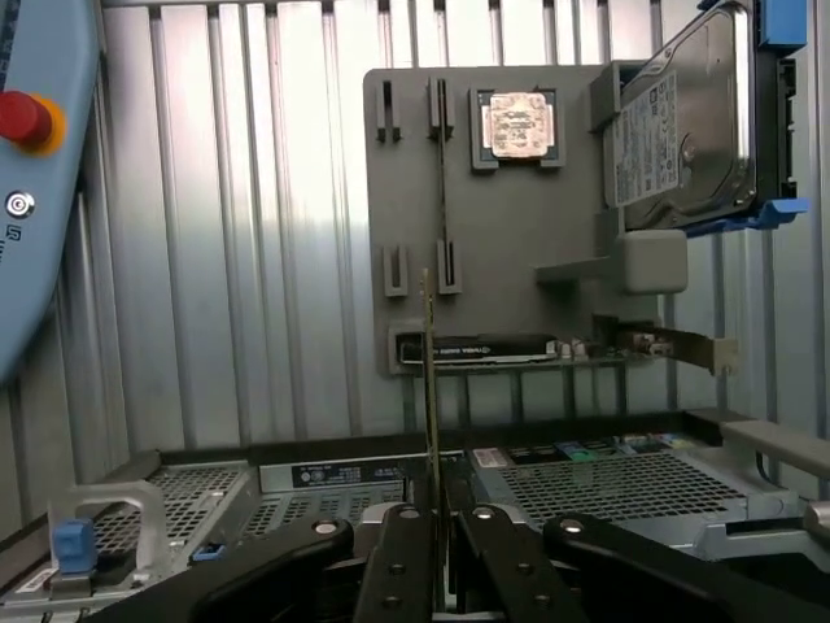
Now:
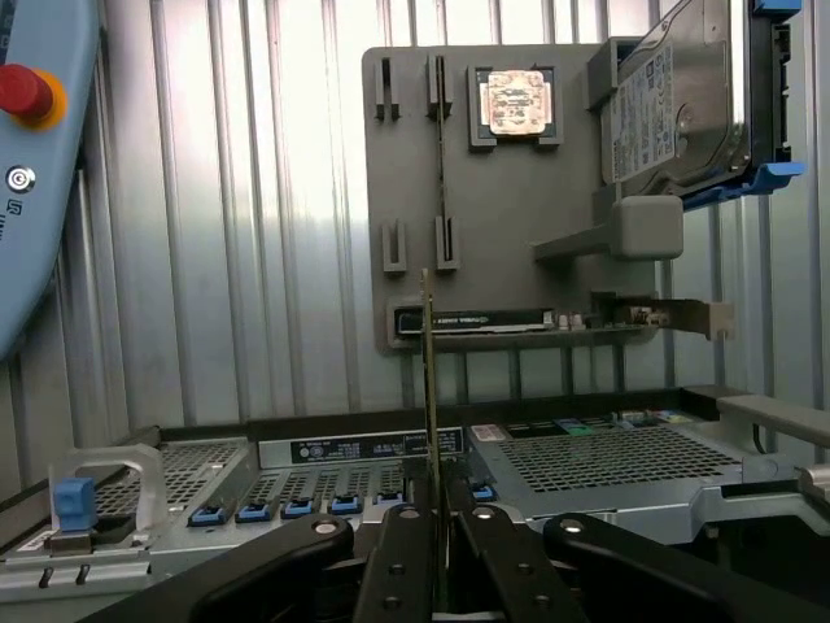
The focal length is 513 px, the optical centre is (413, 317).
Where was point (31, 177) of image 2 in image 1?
[30, 202]
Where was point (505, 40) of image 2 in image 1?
[506, 61]
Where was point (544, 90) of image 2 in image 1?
[546, 112]
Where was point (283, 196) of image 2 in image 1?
[284, 217]
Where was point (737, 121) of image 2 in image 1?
[742, 155]
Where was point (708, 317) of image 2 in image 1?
[712, 352]
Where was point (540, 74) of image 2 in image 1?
[542, 96]
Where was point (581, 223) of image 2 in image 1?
[583, 246]
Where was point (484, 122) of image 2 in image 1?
[486, 145]
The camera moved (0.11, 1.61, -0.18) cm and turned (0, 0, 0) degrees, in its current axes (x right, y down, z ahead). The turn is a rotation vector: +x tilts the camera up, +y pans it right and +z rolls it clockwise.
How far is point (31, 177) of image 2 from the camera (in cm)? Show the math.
Same point in image 1: (30, 202)
Lens distortion: small
Without the rotation = (30, 202) rotated by (0, 0, 0) degrees = (30, 202)
Disparity in y = 202 − 177 = 25 px
Pixels from centre = 202 − 317 = -115 px
Depth = (focal length × move down − pixels from centre × move ahead) / disparity = (513 × 1.61 − (-115) × (-0.18)) / 25 = (825.93 − 20.7) / 25 = 805.23 / 25 = 32.2 cm
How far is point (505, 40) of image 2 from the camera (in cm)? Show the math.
Same point in image 1: (506, 61)
Lens distortion: small
Without the rotation = (506, 61) rotated by (0, 0, 0) degrees = (506, 61)
Disparity in y = 61 − 40 = 21 px
Pixels from centre = 61 − 317 = -256 px
Depth = (focal length × move down − pixels from centre × move ahead) / disparity = (513 × 1.61 − (-256) × (-0.18)) / 21 = (825.93 − 46.08) / 21 = 779.85 / 21 = 37.1 cm
